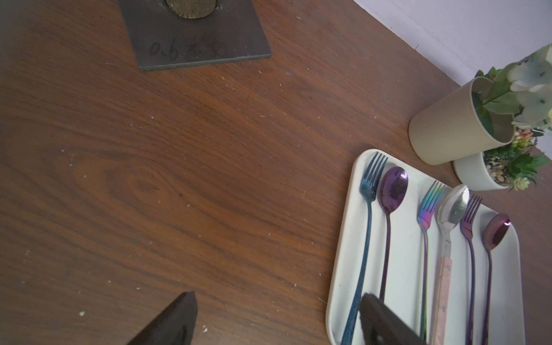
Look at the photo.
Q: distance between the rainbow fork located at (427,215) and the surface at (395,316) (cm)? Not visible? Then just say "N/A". 26.2 cm
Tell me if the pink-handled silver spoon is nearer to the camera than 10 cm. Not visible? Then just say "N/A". no
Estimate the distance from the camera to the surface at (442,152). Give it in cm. 27.5 cm
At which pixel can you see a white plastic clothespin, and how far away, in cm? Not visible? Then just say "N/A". N/A
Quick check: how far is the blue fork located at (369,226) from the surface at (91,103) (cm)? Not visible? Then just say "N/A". 31.8 cm
